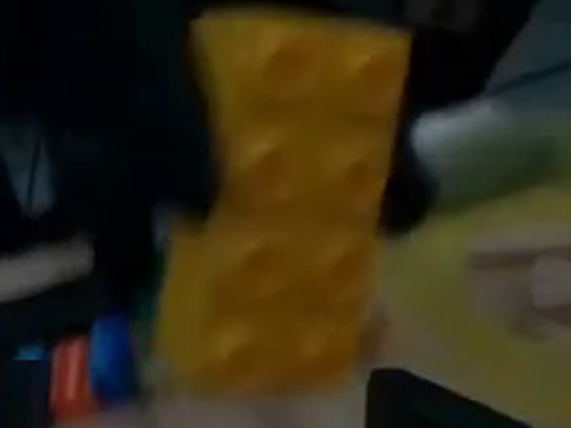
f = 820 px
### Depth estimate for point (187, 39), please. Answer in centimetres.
Around 14.4 centimetres.

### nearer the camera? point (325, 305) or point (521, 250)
The nearer one is point (325, 305).

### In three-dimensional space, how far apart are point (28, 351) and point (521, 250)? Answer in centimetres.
Best guess: 36.7 centimetres.

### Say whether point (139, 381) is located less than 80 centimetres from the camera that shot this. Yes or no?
Yes.

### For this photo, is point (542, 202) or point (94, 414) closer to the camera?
Point (94, 414) is closer to the camera.

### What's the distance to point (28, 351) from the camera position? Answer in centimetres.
I'd estimate 60.6 centimetres.

